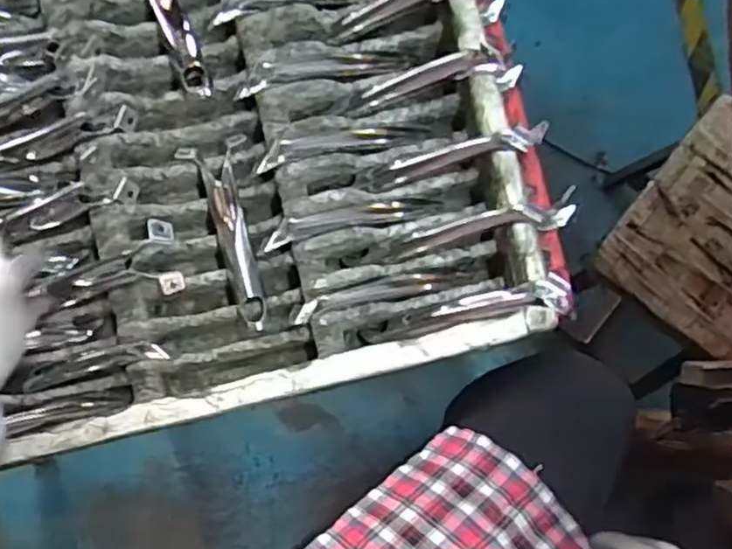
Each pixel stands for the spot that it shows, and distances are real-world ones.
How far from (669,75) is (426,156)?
0.765m

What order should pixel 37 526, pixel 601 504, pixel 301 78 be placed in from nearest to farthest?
pixel 601 504 < pixel 301 78 < pixel 37 526

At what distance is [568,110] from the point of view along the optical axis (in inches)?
51.29

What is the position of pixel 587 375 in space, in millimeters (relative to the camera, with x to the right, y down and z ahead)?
(192, 92, 621)

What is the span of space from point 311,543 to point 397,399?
678 millimetres

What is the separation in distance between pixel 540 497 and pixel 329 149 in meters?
0.337

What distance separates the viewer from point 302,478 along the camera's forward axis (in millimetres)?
1152

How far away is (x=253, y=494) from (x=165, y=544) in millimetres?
174

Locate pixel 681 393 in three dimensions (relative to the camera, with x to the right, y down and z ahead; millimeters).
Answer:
(336, 132, 761)

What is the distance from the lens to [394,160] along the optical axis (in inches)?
25.77

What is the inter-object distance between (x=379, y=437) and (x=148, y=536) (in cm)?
43.3

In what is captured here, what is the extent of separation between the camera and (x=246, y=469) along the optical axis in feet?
3.778

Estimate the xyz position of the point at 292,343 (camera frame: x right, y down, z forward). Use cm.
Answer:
(-6.8, 6.5, 63.5)

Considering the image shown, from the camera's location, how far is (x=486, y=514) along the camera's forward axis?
19.98 inches

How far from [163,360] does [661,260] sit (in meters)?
0.602

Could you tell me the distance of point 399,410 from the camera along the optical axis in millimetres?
1168

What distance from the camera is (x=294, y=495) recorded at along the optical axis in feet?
3.745

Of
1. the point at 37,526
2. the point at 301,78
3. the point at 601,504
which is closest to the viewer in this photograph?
the point at 601,504

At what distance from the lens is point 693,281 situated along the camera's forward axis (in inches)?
33.94

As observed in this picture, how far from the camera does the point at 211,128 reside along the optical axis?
26.09 inches

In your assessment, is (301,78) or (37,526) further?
(37,526)
